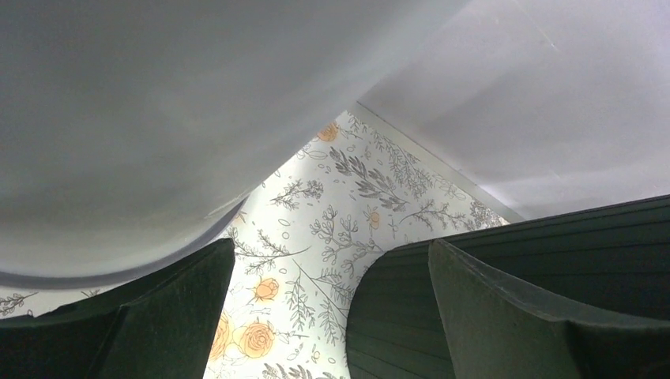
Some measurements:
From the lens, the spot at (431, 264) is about 0.143 m away.
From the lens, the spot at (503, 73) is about 0.295 m away.
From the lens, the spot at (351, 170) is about 0.346 m away.
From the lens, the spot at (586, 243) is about 0.175 m away.
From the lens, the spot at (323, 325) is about 0.301 m away.
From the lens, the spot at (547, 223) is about 0.210 m away.
